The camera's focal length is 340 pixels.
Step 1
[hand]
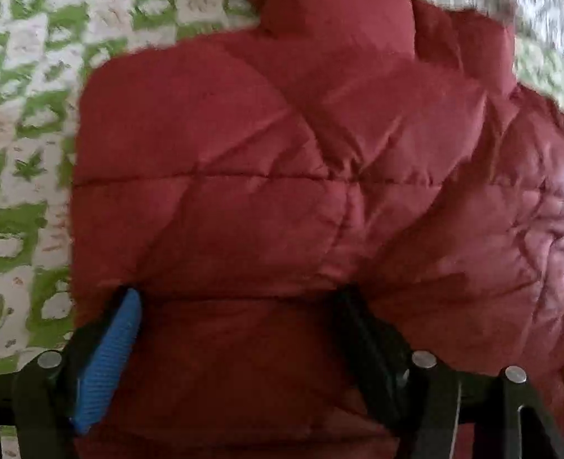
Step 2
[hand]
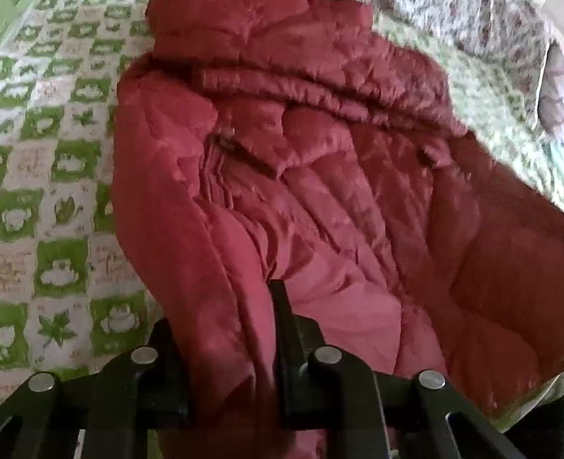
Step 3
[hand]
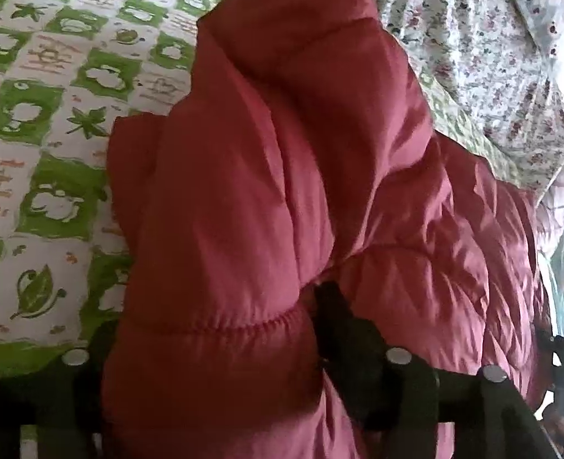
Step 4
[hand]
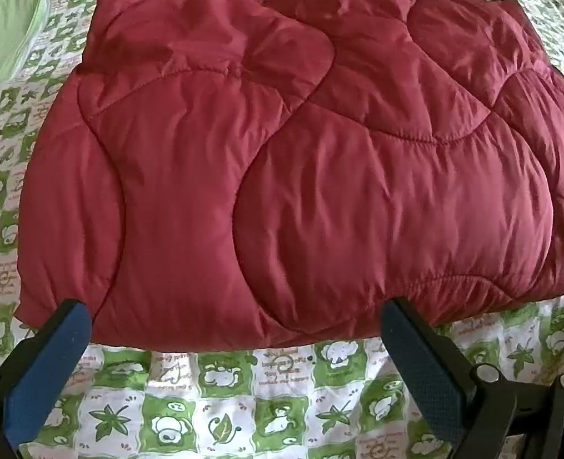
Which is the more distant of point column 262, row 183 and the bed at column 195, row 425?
The bed at column 195, row 425

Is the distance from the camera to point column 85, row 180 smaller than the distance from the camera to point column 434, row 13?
Yes

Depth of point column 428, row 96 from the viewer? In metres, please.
0.187 metres

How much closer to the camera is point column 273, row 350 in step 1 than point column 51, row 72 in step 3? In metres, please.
0.051 metres

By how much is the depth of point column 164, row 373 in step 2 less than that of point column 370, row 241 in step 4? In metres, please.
0.087 metres

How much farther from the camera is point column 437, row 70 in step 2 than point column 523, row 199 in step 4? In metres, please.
0.292 metres

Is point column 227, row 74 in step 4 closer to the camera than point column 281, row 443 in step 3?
No

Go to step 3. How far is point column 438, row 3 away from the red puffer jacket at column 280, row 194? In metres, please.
0.607 metres

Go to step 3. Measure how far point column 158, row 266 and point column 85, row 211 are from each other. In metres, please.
0.097 metres

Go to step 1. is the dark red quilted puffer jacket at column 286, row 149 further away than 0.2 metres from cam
No

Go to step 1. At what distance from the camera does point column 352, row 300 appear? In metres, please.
0.106 metres

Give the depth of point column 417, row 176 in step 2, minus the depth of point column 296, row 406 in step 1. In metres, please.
0.266 metres

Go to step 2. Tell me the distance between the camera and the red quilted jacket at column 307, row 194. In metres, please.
0.282 metres

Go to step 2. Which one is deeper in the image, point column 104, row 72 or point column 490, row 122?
Point column 490, row 122

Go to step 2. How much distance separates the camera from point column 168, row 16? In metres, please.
0.312 metres

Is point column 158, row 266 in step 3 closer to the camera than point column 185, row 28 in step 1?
Yes

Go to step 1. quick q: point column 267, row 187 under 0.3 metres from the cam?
Yes

